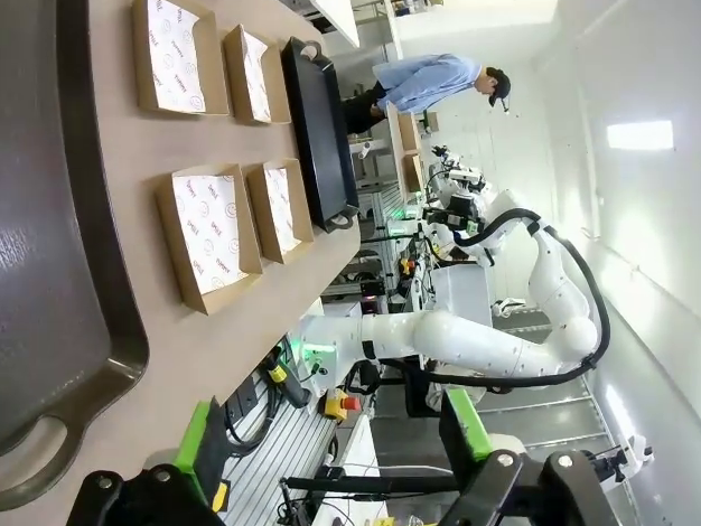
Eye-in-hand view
Tell me the distance between the spot at pixel (345, 300) and the spot at pixel (596, 161).
a) 1323 mm b) 637 mm c) 2750 mm d) 5716 mm
c

For this image, is the spot at pixel (345, 300) less than 4000 mm away from the camera?
a) Yes b) No
a

With the spot at pixel (18, 414) as zero, what's the depth of the spot at pixel (327, 237)?
a) 193 mm b) 665 mm c) 359 mm
b

How much larger is the depth of the spot at pixel (429, 457) than that of the spot at pixel (596, 161)?
a) 630 mm b) 1172 mm c) 339 mm
a

Pick the nearer of the spot at pixel (196, 376) and the spot at pixel (109, 266).
a) the spot at pixel (109, 266) b) the spot at pixel (196, 376)
a

Compute the norm of the vector from the spot at pixel (109, 266) to the spot at pixel (196, 376).
a) 97 mm b) 278 mm c) 165 mm
c

Work out how far the spot at pixel (429, 457) is from the spot at pixel (18, 414).
a) 8938 mm b) 6249 mm c) 4369 mm d) 12782 mm
c

